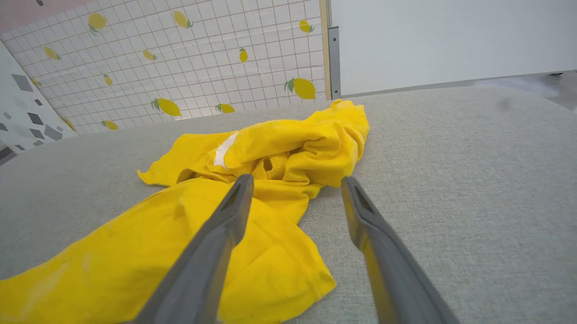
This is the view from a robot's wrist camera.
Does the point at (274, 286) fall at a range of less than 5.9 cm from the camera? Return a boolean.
False
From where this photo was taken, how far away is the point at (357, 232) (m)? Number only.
0.081
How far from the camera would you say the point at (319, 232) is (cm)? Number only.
17.5
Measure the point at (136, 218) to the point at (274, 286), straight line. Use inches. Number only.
4.9
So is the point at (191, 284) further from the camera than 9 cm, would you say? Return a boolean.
False
